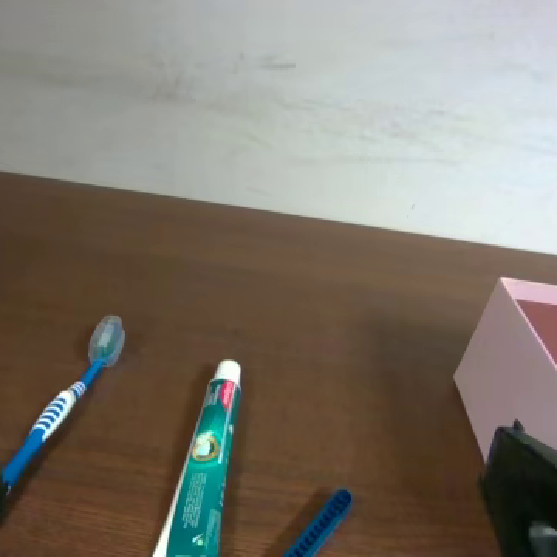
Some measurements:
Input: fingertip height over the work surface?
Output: To bring its tips level with the work surface, the hand must descend 0.168 meters.
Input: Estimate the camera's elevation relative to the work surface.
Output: The camera is 0.246 meters above the work surface.
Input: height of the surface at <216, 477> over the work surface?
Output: Measured up from the work surface, the surface at <216, 477> is at 0.016 meters.
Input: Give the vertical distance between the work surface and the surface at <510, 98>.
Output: Relative to the work surface, the height of the surface at <510, 98> is 0.171 meters.
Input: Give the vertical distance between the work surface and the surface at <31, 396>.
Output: Relative to the work surface, the height of the surface at <31, 396> is 0.000 meters.
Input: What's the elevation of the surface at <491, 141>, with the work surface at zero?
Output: Relative to the work surface, the height of the surface at <491, 141> is 0.124 meters.
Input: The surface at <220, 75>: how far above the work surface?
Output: Measured up from the work surface, the surface at <220, 75> is at 0.151 meters.
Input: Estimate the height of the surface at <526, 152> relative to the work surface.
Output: The surface at <526, 152> is 0.118 meters above the work surface.
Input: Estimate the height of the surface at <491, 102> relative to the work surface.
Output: The surface at <491, 102> is 0.164 meters above the work surface.
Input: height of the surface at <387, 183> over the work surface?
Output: The surface at <387, 183> is 0.057 meters above the work surface.
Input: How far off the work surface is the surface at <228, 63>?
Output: The surface at <228, 63> is 0.164 meters above the work surface.
